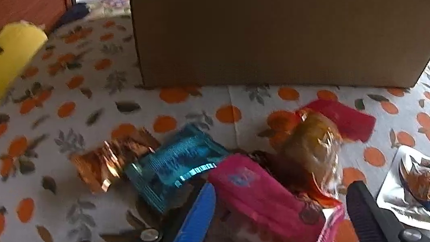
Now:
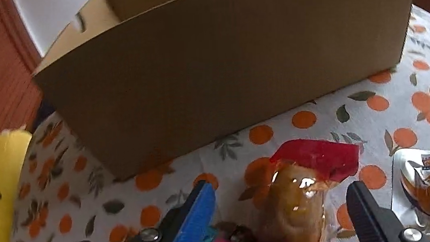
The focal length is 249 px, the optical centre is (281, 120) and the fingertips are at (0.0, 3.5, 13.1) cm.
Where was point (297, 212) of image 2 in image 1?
[320, 146]
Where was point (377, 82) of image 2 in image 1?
[392, 93]
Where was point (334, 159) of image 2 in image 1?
[353, 123]
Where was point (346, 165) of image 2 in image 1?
[361, 131]
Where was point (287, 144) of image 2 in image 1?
[314, 103]
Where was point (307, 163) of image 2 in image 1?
[331, 117]
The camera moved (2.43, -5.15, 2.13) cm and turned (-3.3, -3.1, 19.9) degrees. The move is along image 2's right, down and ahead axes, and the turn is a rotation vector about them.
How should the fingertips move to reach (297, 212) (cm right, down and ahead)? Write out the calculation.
Same point in image 1: (320, 146)
Lens distortion: small
Corrected for the turn = (320, 146) rotated by (3.3, 3.1, -19.9) degrees = (338, 115)
Shift in y = 115 - 212 = -97 px
Pixels from centre = 115 - 120 = -5 px
Depth = (focal length * move down - pixels from centre * move ahead) / shift = (249 * (-5.15) - (-5) * 2.13) / (-97) = (-1282.35 - (-10.65)) / (-97) = -1271.7 / (-97) = 13.1 cm
Right of the camera: about 0.9 cm
Down from the camera: about 5.1 cm
From the fingertips = (right, down, depth) - fingertips = (0.9, 5.1, 13.1) - (0.0, 3.5, 13.1) = (0.9, 1.6, 0.0) cm
Is that point where the fingertips would close? maybe
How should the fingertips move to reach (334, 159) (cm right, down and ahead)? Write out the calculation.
Same point in image 1: (353, 123)
Lens distortion: small
Corrected for the turn = (353, 123) rotated by (3.3, 3.1, -19.9) degrees = (362, 81)
Shift in y = 81 - 159 = -78 px
Pixels from centre = 81 - 120 = -39 px
Depth = (focal length * move down - pixels from centre * move ahead) / shift = (249 * (-5.15) - (-39) * 2.13) / (-78) = (-1282.35 - (-83.07)) / (-78) = -1199.28 / (-78) = 15.4 cm
Right of the camera = (x - centre x) * depth / focal length = (334 - 281) * 15.4 / 249 = 3.3 cm
Down from the camera = (y - centre y) * depth / focal length = (159 - 120) * 15.4 / 249 = 2.4 cm
From the fingertips = (right, down, depth) - fingertips = (3.3, 2.4, 15.4) - (0.0, 3.5, 13.1) = (3.3, -1.1, 2.3) cm
Is that point where the fingertips would close? no
